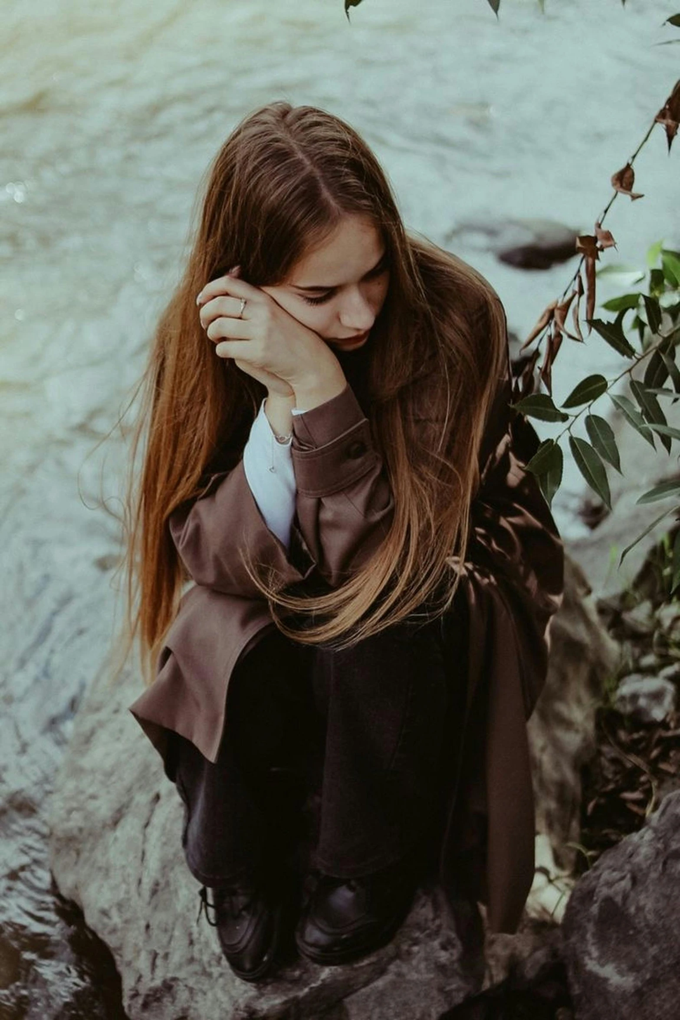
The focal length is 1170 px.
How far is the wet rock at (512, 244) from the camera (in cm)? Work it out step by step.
Opposite edges: (446, 240), (576, 248)
Real span ≈ 38.6 cm
Span in pixels = √((576 - 446)² + (248 - 240)²) = 130 px
Distance from the camera = focal length × real span / span in pixels = 1170 × 38.6 / 130 = 347.4 cm
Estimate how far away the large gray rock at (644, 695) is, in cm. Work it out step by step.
Opposite edges: (613, 698), (675, 698)
Real span ≈ 11.2 cm
Span in pixels = 675 - 613 = 62 px
Distance from the camera = focal length × real span / span in pixels = 1170 × 11.2 / 62 = 211.4 cm
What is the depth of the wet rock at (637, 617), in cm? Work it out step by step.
Opposite edges: (644, 600), (644, 634)
Real span ≈ 6.6 cm
Span in pixels = 634 - 600 = 34 px
Distance from the camera = focal length × real span / span in pixels = 1170 × 6.6 / 34 = 227.1 cm
